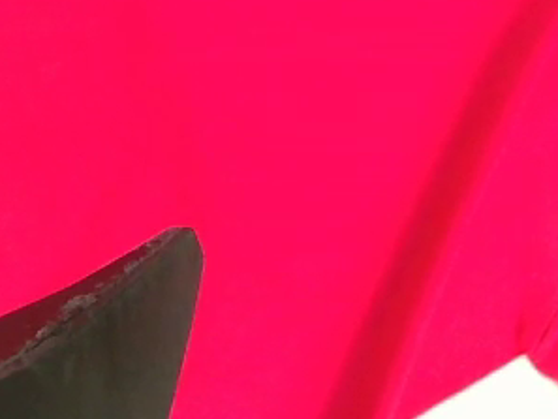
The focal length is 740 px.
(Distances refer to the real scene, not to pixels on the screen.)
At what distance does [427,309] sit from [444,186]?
6.3cm

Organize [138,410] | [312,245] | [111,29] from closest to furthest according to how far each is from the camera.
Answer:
[138,410]
[111,29]
[312,245]

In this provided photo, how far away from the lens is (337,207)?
0.343 meters

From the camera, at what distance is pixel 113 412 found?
110 millimetres

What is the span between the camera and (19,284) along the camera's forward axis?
0.939ft

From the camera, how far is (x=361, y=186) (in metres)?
0.349

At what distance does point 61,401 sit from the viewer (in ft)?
0.308

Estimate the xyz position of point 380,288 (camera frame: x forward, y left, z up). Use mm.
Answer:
(357, -50, -38)

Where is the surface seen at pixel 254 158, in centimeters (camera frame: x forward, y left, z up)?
(31.8, 1.0, 2.2)

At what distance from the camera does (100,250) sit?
30.1 centimetres

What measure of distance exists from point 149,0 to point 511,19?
20.7 cm

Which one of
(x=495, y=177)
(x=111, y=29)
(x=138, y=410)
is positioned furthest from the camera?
(x=495, y=177)

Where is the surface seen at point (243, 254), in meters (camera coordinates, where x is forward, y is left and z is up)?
(0.322, 0.014, -0.019)

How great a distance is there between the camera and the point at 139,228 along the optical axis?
1.011ft

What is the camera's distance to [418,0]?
0.357 meters

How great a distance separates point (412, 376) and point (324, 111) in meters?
0.151

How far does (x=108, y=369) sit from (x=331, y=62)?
0.248 m

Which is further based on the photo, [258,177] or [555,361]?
[555,361]

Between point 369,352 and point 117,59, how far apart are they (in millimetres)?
176

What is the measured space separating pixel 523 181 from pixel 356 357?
0.496 feet

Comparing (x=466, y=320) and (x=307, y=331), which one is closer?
(x=307, y=331)

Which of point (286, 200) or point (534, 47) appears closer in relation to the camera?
point (286, 200)

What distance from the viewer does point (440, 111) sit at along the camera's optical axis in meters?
0.372
